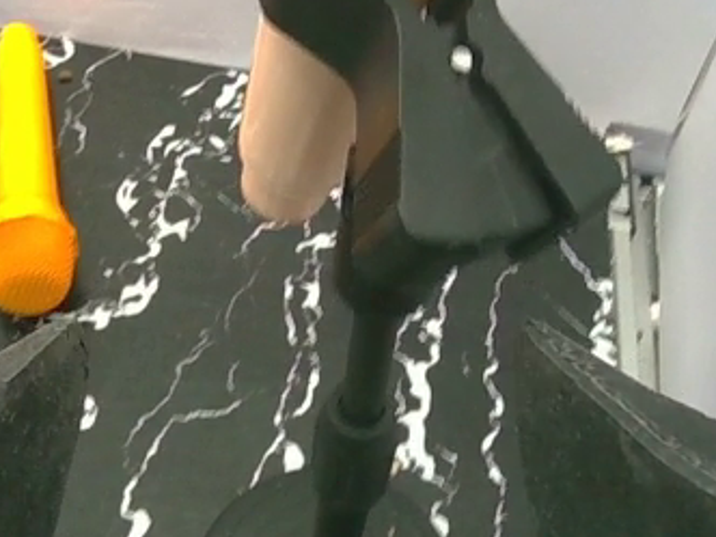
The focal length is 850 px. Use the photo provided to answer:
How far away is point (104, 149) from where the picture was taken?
50.7cm

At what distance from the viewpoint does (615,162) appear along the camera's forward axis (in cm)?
13.3

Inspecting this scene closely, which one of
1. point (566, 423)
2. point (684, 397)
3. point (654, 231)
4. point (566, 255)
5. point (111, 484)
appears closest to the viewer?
point (566, 423)

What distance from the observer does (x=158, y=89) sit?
0.55m

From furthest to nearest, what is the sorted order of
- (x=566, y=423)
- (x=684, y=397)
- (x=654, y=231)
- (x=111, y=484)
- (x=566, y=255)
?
(x=654, y=231)
(x=566, y=255)
(x=684, y=397)
(x=111, y=484)
(x=566, y=423)

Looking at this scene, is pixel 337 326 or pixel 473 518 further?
pixel 337 326

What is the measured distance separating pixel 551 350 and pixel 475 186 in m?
0.03

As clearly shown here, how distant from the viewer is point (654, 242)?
0.52 metres

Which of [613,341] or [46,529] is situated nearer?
[46,529]

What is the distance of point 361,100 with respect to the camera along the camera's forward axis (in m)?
0.14

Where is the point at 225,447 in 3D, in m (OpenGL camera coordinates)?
(-0.061, -0.082, -0.388)

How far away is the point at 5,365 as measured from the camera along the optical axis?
0.382 feet

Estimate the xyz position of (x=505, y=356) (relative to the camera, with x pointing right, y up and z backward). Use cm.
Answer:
(7.4, -4.4, -43.8)

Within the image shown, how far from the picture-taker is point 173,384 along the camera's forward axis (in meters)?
0.41

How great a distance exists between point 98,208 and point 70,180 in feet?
0.10

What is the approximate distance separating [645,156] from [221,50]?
294 mm

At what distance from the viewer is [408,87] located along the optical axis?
12.8cm

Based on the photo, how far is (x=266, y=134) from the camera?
19.9cm

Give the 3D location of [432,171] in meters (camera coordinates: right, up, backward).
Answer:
(0.011, 0.014, -0.126)

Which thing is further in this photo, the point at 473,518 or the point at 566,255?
the point at 566,255

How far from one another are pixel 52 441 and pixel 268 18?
0.267 ft

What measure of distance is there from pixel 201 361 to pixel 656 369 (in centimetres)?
23.5

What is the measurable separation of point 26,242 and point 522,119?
325 mm
